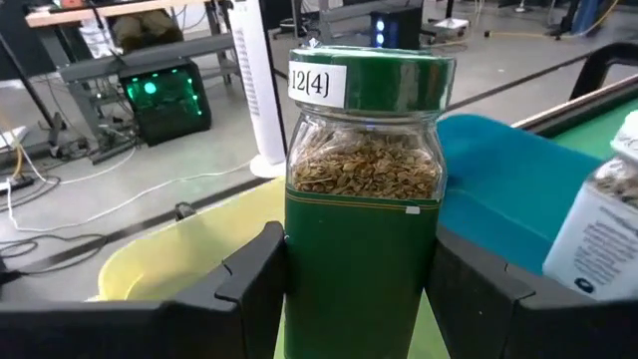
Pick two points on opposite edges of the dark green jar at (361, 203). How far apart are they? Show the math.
True size ≈ 4.1 cm
Edge pixels: (285, 201), (439, 206)
Size in the image = √((439 − 285)² + (206 − 201)²) = 154 px
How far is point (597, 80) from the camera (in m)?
0.49
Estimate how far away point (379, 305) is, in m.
0.09
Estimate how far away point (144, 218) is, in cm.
164.9
